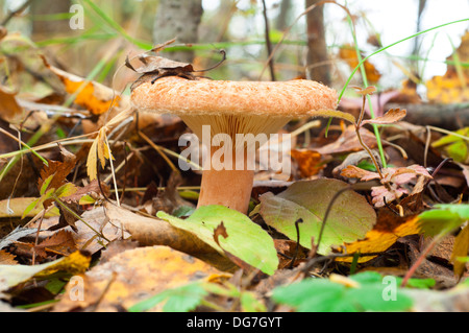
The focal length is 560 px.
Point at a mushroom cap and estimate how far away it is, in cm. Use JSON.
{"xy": [233, 97], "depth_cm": 21.5}
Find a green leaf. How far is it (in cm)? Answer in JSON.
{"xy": [341, 295], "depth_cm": 15.3}
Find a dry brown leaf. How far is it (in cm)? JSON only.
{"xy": [134, 278], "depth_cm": 18.8}
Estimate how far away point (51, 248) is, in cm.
22.0
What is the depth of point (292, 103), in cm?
22.0
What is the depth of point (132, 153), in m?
0.317
